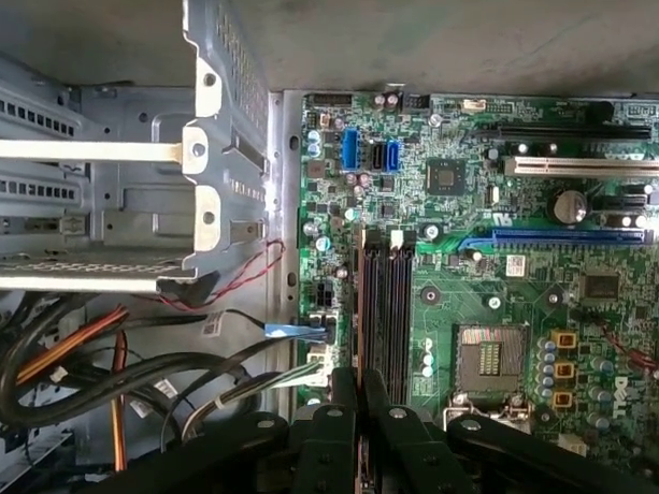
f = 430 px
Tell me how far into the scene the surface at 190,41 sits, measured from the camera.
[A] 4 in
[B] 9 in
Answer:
A
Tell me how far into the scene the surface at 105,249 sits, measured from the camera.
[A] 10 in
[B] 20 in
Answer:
A
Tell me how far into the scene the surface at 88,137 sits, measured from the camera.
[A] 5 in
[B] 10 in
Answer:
B
